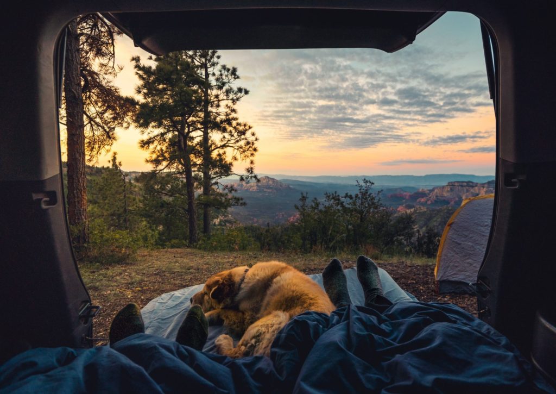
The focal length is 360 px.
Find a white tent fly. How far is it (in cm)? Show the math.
Pixel: (464, 245)
Opposite edges: (447, 292), (483, 195)
Apparent size = √((483 - 447)² + (292 - 195)²) = 103 px
True size ≈ 105.0 cm
Distance from the camera = focal length × true size / apparent size = 360 × 105.0 / 103 = 367.0 cm
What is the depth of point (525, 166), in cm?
165.9
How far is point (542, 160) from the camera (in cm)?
163.9
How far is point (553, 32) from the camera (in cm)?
160.5
